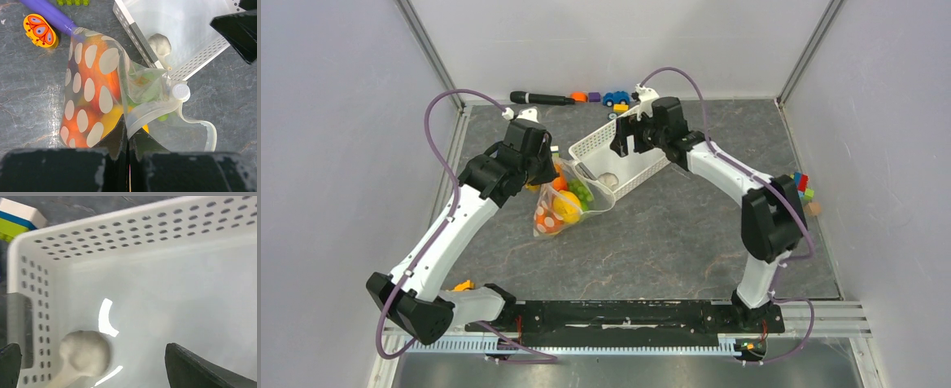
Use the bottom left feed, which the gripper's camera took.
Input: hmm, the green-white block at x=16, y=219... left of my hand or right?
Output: left
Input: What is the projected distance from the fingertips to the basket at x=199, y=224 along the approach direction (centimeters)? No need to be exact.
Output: approx. 16 cm
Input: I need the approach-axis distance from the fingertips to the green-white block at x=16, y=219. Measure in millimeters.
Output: approx. 241 mm
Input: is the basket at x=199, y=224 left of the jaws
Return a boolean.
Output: false
